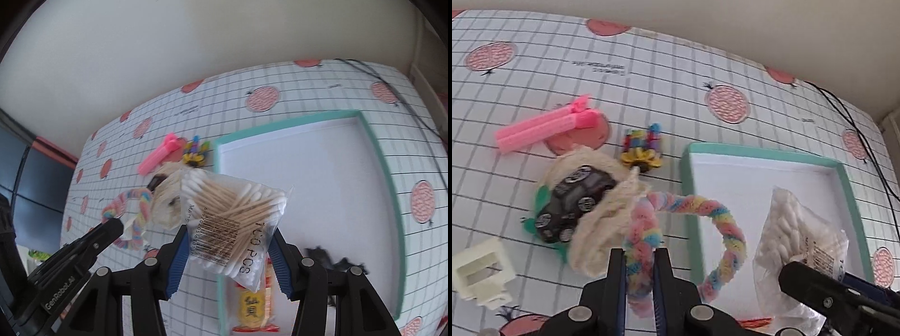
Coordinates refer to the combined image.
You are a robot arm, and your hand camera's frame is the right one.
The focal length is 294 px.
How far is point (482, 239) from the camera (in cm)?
23.7
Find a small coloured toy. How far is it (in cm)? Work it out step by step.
Position in the image: (643, 150)
Endpoints: (622, 148), (660, 148)
Apparent size = 660 − 622 = 38 px
Real size ≈ 3.7 cm
Distance from the camera = focal length × real size ÷ apparent size = 294 × 3.7 ÷ 38 = 28.6 cm
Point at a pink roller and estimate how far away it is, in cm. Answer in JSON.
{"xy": [546, 131], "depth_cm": 28.2}
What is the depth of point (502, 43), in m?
0.359
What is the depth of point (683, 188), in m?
0.286
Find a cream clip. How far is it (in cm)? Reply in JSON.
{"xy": [481, 275], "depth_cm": 21.5}
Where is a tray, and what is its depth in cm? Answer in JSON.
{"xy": [845, 189], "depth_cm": 30.7}
